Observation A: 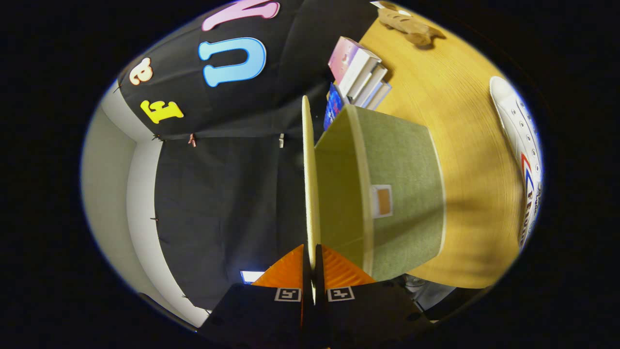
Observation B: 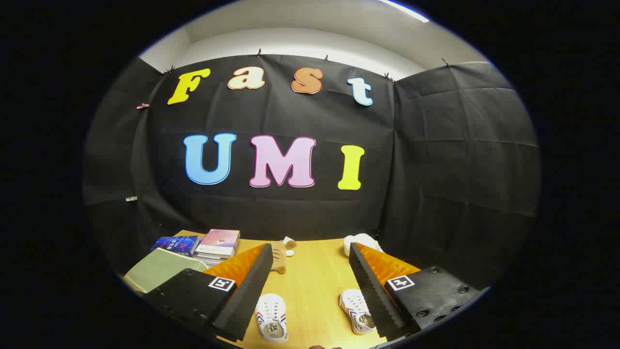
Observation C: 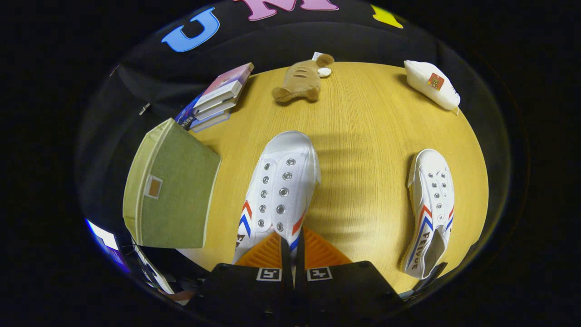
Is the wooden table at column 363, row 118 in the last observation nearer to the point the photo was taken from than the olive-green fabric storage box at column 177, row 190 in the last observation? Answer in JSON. {"value": false}
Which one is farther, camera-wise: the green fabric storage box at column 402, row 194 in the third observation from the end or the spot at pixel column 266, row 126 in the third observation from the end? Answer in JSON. {"value": "spot at pixel column 266, row 126 in the third observation from the end"}
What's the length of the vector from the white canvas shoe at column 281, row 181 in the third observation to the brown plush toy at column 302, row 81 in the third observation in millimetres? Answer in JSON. {"value_mm": 303}
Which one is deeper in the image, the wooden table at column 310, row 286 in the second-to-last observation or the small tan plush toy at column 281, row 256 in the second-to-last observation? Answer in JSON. {"value": "small tan plush toy"}
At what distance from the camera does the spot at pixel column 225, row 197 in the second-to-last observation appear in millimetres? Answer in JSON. {"value_mm": 792}
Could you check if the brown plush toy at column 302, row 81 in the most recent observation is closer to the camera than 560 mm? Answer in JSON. {"value": true}
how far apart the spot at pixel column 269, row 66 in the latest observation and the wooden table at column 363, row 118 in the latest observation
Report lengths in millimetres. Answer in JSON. {"value_mm": 553}
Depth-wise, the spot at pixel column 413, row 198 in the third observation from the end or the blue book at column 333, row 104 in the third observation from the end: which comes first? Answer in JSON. {"value": "spot at pixel column 413, row 198 in the third observation from the end"}
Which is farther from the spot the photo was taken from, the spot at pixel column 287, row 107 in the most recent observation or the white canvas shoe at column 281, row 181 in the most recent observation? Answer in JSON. {"value": "spot at pixel column 287, row 107 in the most recent observation"}
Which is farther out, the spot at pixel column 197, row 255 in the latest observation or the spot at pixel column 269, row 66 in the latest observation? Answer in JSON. {"value": "spot at pixel column 269, row 66 in the latest observation"}
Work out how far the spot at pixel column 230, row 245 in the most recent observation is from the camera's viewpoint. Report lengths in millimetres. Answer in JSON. {"value_mm": 237}
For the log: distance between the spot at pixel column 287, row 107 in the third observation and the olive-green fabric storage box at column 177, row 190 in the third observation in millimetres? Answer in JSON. {"value_mm": 334}
